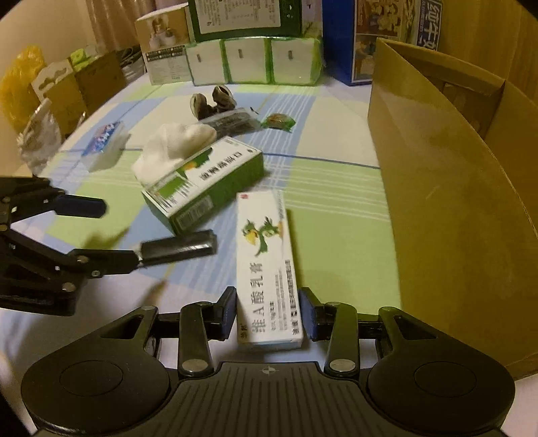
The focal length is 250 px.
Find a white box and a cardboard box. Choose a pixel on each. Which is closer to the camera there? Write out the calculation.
White box: at (268, 298), depth ≈ 13.5 cm
Cardboard box: at (454, 132), depth ≈ 9.3 cm
Depths: 9.3 < 13.5
Answer: cardboard box
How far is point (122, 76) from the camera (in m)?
1.050
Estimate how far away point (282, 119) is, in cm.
30.3
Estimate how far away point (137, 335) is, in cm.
6.6
